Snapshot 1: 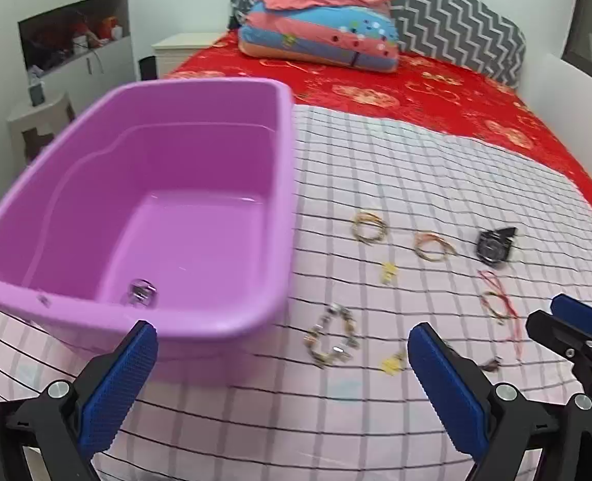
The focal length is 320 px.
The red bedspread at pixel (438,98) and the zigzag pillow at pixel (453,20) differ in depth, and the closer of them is the red bedspread.
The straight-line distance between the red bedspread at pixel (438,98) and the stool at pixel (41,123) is 161.5cm.
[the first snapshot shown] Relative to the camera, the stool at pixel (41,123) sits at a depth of 92.6cm.
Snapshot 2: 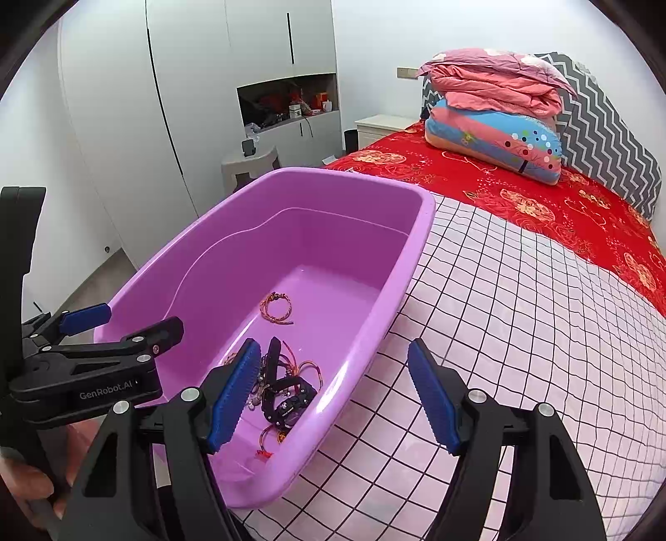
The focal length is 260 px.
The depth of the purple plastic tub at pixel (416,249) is 20.8cm.
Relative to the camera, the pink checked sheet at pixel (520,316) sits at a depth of 36.5cm.
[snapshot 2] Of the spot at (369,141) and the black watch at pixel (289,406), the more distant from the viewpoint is the spot at (369,141).
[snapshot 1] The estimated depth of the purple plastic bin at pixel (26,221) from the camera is 21.0cm.
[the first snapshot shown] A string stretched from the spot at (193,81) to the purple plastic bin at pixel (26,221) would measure 27.9cm.
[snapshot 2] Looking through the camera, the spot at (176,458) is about 4.8cm away.
